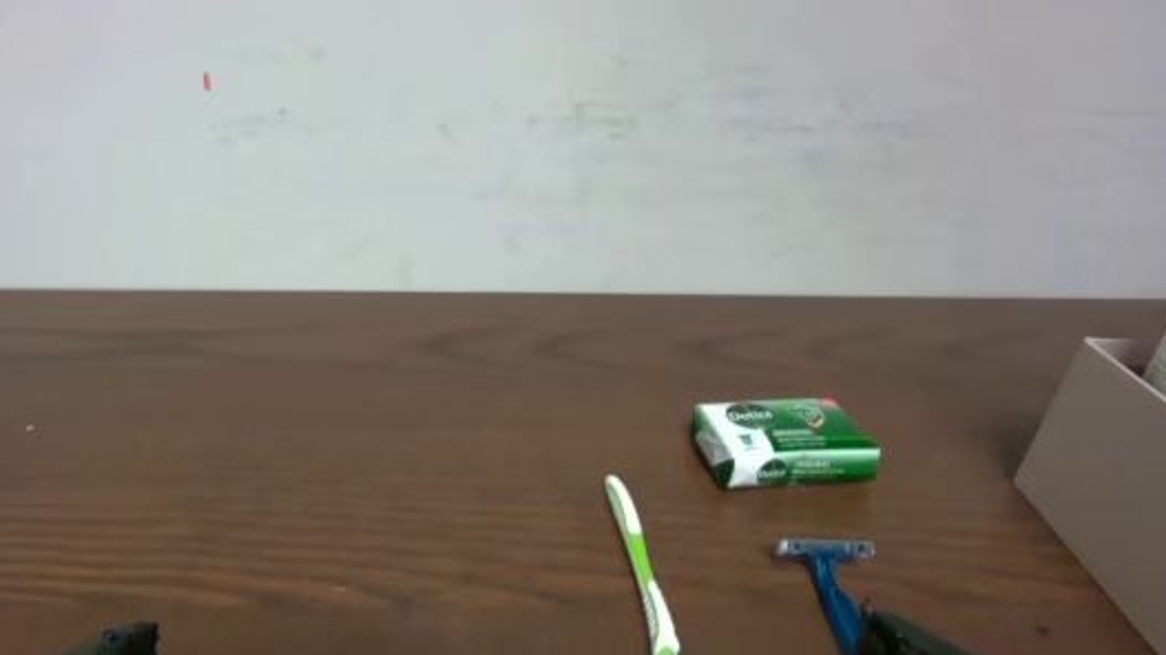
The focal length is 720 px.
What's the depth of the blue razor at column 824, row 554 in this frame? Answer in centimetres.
34
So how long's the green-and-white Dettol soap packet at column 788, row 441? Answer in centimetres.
9
